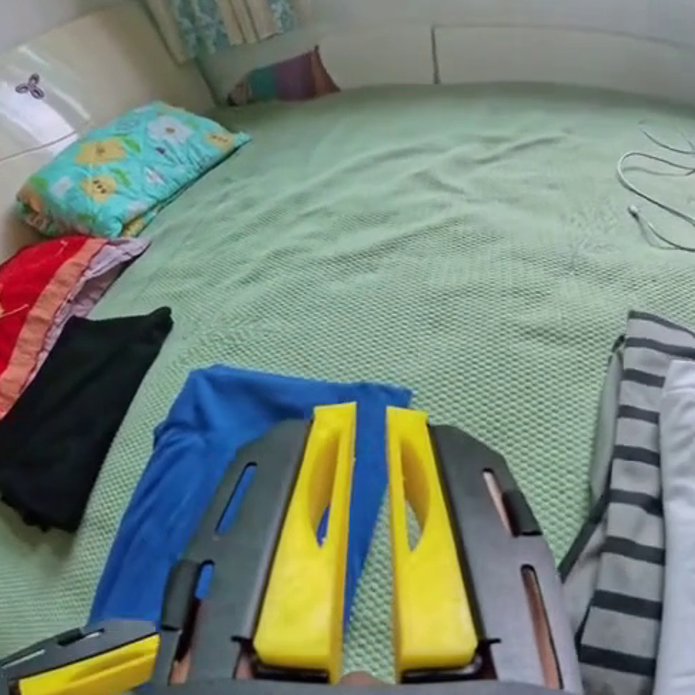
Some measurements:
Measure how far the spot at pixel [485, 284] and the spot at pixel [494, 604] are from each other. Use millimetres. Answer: Best guess: 409 mm.
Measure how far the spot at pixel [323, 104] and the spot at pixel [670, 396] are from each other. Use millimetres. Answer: Best guess: 1265 mm.
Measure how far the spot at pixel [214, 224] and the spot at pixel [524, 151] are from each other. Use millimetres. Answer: Best guess: 600 mm.
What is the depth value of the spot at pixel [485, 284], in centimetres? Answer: Somewhere near 42.8 cm.
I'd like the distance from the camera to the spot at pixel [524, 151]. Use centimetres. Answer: The depth is 69.3 cm.
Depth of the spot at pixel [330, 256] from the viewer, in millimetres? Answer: Approximately 530 mm.
